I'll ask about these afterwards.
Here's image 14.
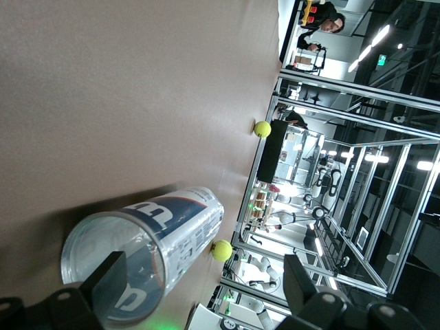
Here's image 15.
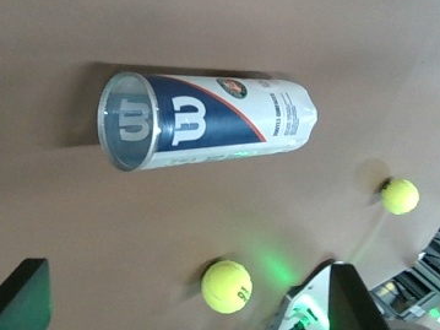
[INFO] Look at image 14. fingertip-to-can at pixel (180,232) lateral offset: left: 2.2 cm
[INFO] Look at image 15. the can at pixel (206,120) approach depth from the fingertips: 20.7 cm
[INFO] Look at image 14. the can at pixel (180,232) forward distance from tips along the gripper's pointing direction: 4.2 cm
